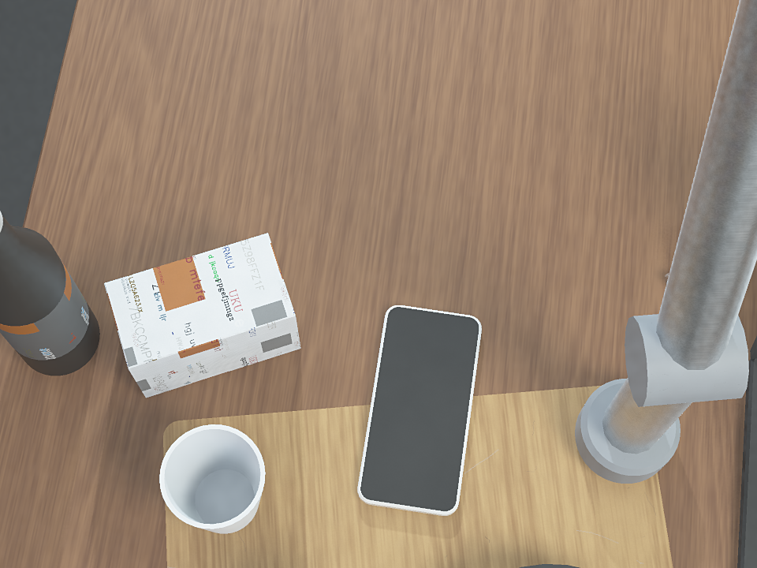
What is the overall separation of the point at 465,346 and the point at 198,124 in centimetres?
27.5

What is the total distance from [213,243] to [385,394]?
0.178 m

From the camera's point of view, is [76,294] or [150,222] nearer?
[76,294]

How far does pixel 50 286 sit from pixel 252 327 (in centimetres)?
13.9

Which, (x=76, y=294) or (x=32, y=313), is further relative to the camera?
(x=76, y=294)

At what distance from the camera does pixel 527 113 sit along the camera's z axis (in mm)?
1021

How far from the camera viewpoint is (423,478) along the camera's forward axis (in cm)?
91.2

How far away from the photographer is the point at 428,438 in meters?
0.922

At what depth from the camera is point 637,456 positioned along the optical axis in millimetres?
891

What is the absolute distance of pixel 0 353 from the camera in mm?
950

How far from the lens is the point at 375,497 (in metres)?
0.907

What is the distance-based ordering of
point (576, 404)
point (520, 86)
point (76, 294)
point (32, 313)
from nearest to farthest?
point (32, 313), point (76, 294), point (576, 404), point (520, 86)

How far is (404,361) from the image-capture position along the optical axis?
94.1cm

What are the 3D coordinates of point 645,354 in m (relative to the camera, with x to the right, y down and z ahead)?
(0.149, 0.039, 0.723)

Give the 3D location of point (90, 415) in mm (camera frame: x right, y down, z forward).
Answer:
(-208, 95, 934)

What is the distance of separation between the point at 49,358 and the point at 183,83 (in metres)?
0.256

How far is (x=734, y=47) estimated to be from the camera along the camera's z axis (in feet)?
1.823
